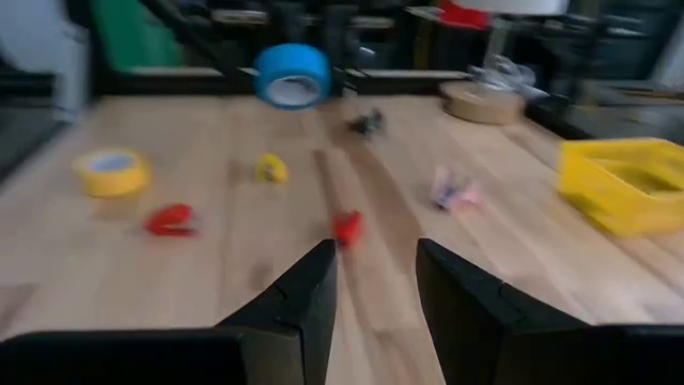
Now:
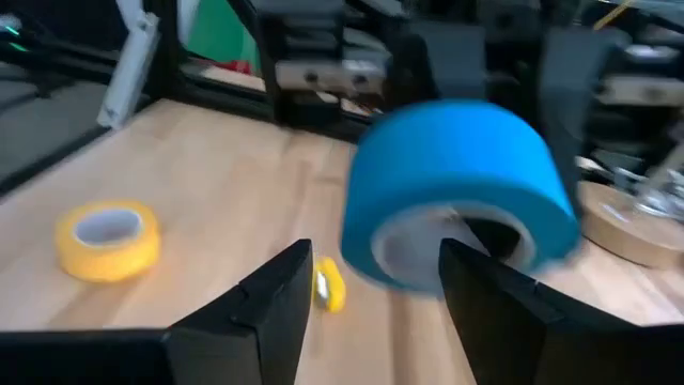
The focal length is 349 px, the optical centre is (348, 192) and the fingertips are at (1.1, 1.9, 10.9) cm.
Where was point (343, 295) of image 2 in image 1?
[286, 172]
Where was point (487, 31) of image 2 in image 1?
out of view
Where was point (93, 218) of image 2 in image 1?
[100, 159]
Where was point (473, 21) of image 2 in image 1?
out of view
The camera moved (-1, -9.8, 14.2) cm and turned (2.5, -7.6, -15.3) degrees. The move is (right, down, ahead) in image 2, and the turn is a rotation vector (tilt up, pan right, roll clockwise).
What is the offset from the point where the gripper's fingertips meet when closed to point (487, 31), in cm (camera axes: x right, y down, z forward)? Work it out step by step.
In image 1: out of view, so can't triangulate
Depth by eye ≈ 14.2 cm
Right of the camera = (x - centre x) · depth / focal length = (487 - 348) · 14.2 / 349 = 5.7 cm
Down from the camera = (y - centre y) · depth / focal length = (31 - 192) · 14.2 / 349 = -6.6 cm
Offset = (right, down, depth) - fingertips = (5.7, -6.6, 14.2) - (1.1, 1.9, 10.9) = (4.6, -8.5, 3.3) cm
Between the fingers? no
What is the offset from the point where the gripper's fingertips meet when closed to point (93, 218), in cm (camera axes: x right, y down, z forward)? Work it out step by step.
In image 1: (100, 159)
Lens distortion: small
Corrected for the turn = (100, 159) rotated by (-2.5, 7.6, 15.3) degrees = (178, 123)
Parallax in y = 123 - 218 = -95 px
Pixels from centre = 123 - 192 = -69 px
Depth = (focal length · move down - pixels from centre · move ahead) / parallax = (349 · (-9.8) - (-69) · 14.2) / (-95) = (-3420.2 - (-979.8)) / (-95) = -2440.4 / (-95) = 25.7 cm
Right of the camera ≈ -19.0 cm
Down from the camera ≈ 1.9 cm
Offset = (right, down, depth) - fingertips = (-19.0, 1.9, 25.7) - (1.1, 1.9, 10.9) = (-20.1, 0.0, 14.8) cm
Between the fingers? no
